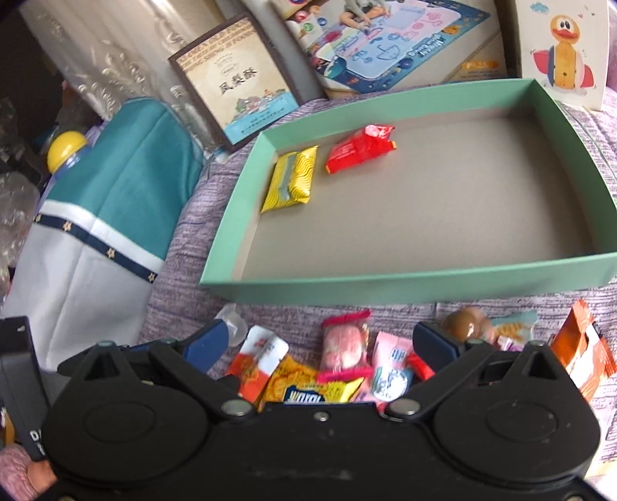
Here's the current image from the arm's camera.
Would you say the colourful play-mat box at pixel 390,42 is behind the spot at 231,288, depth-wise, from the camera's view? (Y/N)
Y.
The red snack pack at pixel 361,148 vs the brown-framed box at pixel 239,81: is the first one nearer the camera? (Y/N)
Y.
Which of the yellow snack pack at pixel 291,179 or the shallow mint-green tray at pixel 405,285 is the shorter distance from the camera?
The shallow mint-green tray.
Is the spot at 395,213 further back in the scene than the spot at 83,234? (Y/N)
N.
